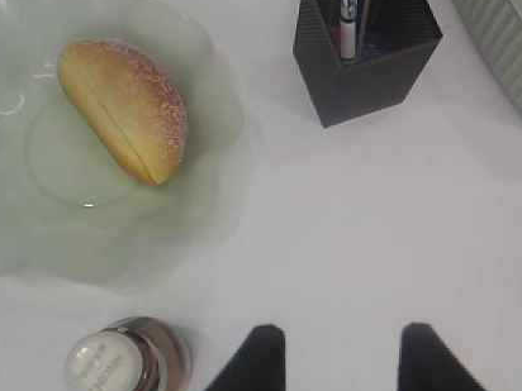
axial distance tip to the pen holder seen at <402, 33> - 374 millimetres
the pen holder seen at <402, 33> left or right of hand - Right
